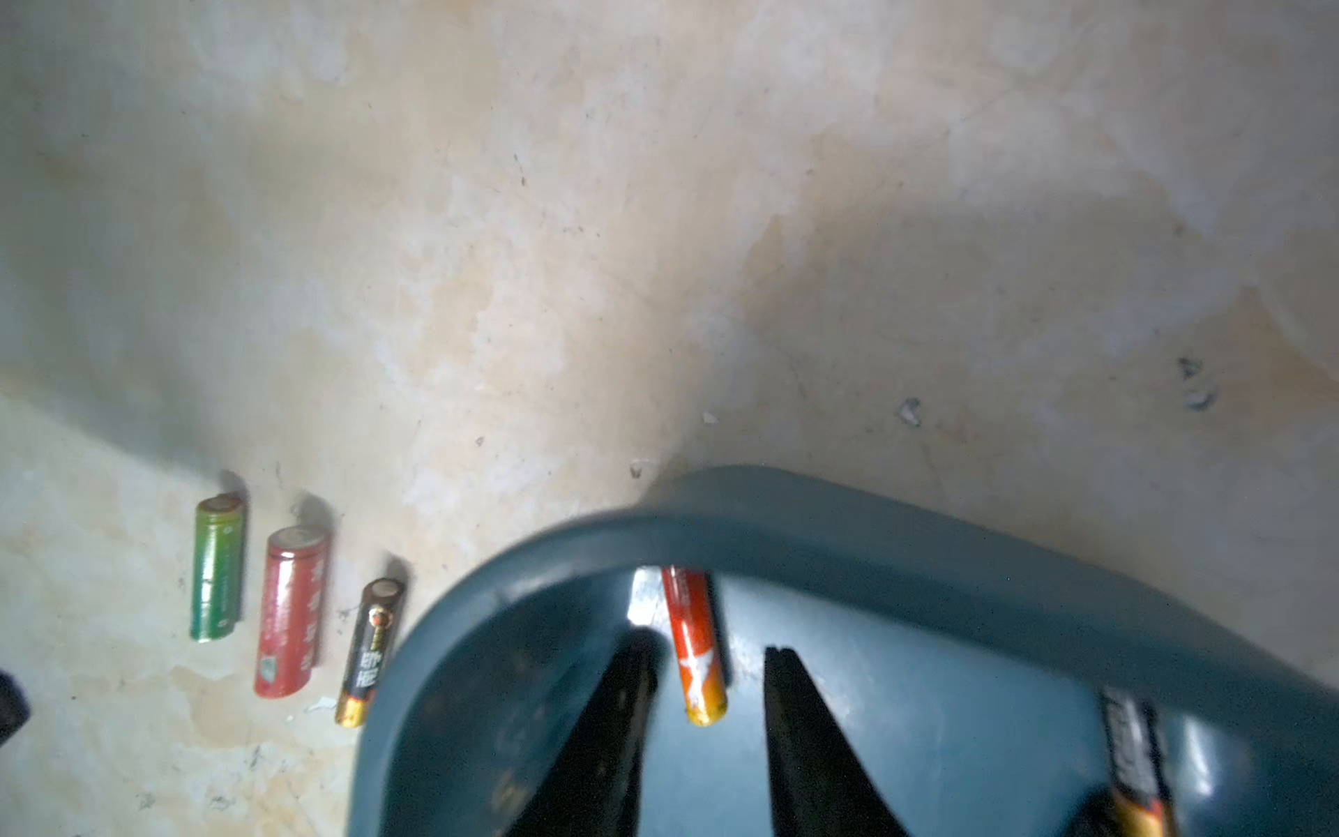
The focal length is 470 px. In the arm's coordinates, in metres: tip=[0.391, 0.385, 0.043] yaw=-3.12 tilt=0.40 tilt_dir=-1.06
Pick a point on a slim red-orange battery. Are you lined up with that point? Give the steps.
Slim red-orange battery: at (694, 652)
Where the gripper would land: (696, 636)
Gap right in the image ≈ 0.000 m
Gap up in the image ≈ -0.004 m
Image right, in the arm's axes = (cos(yaw), sin(yaw)) = (cos(-3.12), sin(-3.12)) = (-1.000, -0.022)
Image up, in the arm's axes = (-sin(yaw), cos(yaw)) = (0.022, -1.000)
Move = gap right · image right + gap up · image up = 0.000 · (-1.000, -0.022) + (-0.004) · (0.022, -1.000) = (0.000, 0.004) m
Target = tip + move = (0.391, 0.385) + (0.000, 0.004) = (0.391, 0.389) m
Length of the move = √(0.000² + 0.004²) = 0.004 m
Lined up (within 0.02 m)? 0.004 < 0.02, so yes
